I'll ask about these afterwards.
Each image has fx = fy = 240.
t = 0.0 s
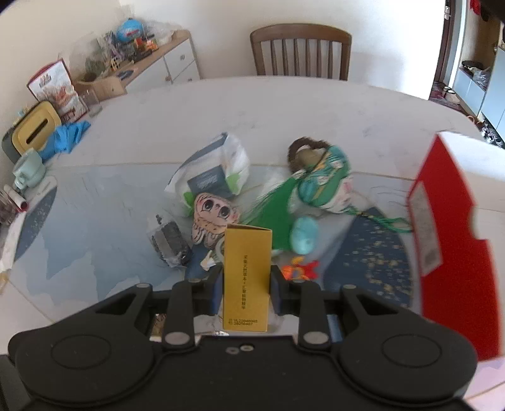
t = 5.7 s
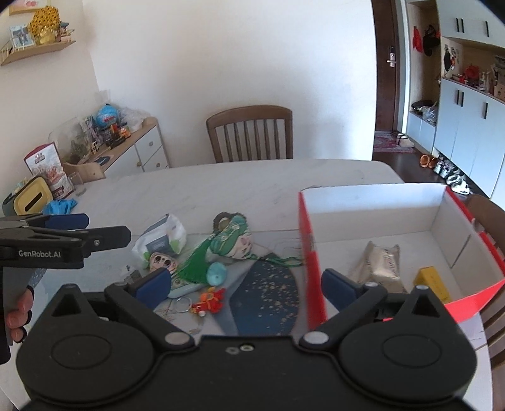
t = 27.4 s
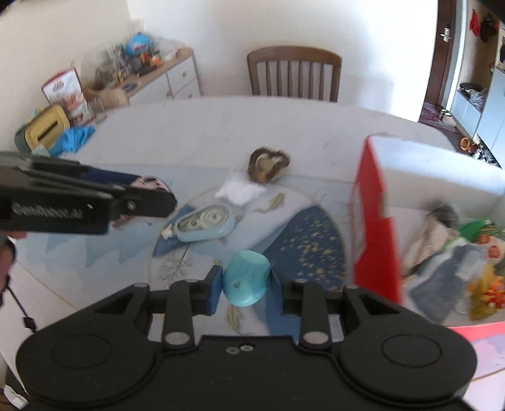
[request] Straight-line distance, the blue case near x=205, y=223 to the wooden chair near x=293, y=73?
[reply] 41.1 inches.
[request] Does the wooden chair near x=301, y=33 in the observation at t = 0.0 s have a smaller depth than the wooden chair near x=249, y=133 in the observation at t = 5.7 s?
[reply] Yes.
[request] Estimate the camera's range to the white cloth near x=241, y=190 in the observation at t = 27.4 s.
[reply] 13.0 inches.
